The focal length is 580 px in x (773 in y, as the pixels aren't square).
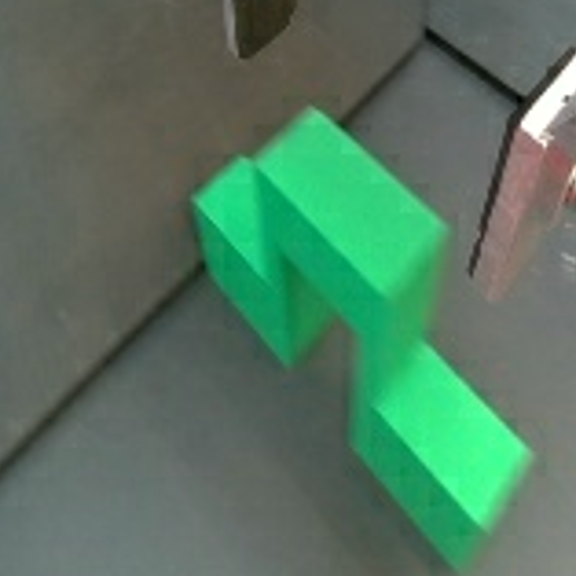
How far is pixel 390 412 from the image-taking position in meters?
0.216

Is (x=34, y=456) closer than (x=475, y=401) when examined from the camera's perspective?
No

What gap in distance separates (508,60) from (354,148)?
7.62 inches

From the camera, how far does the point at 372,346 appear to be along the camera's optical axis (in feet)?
0.641

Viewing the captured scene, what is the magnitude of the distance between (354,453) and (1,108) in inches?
7.39

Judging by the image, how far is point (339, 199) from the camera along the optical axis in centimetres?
19.0

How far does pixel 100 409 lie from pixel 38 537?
46 millimetres

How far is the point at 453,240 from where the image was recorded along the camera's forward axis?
0.304 m

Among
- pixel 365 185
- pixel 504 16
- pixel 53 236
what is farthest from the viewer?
pixel 504 16

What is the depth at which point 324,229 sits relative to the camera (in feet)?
0.607

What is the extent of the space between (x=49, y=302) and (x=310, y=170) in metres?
0.135

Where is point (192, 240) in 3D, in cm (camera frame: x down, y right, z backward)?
(-1.8, -4.7, -29.3)

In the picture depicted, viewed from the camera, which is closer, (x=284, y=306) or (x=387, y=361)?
(x=387, y=361)

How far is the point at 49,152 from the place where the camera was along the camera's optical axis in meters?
0.258

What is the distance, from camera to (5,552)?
0.814 ft

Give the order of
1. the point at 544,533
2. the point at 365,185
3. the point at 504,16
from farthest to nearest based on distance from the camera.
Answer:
the point at 504,16
the point at 544,533
the point at 365,185

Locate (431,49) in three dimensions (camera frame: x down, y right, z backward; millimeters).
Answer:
(-119, 95, -371)

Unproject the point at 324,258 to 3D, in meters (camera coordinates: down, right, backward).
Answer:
(-0.008, 0.013, -0.192)

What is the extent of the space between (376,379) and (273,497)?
72 mm

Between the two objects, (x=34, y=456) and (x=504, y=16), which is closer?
(x=34, y=456)

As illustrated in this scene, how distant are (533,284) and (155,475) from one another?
0.197 metres

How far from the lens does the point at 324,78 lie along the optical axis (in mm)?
327

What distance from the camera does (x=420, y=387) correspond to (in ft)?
0.721
